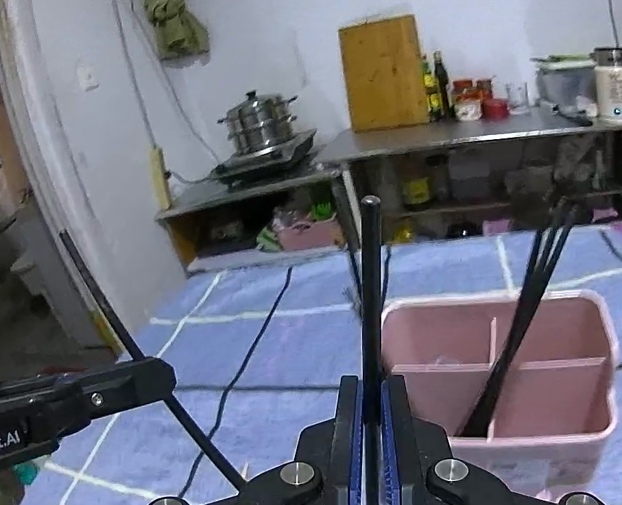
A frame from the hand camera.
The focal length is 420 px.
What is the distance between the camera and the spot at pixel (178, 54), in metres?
1.67 metres
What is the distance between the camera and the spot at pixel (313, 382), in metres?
0.44 metres
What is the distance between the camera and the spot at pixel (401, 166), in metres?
1.56 metres
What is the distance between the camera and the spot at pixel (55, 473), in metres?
0.41 metres
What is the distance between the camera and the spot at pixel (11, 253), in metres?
2.88 metres
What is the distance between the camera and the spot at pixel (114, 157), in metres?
1.36 metres
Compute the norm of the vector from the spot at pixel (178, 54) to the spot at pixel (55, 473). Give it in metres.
1.72 metres
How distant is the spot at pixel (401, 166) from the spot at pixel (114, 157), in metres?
1.06 metres
